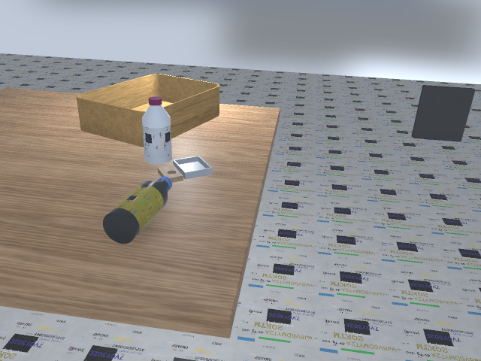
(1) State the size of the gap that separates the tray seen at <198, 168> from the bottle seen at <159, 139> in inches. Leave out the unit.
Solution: 1.1
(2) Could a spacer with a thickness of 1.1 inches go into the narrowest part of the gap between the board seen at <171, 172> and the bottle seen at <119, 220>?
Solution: yes
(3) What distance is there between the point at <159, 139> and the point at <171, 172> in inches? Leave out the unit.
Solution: 3.5
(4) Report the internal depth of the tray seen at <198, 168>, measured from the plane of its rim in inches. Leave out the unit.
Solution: 0.5
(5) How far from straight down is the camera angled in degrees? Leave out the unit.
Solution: 64
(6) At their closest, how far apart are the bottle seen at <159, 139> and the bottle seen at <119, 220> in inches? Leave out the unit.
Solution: 6.2
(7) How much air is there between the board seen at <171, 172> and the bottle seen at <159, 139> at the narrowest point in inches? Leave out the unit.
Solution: 1.7
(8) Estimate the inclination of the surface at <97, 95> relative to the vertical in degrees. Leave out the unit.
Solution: 0
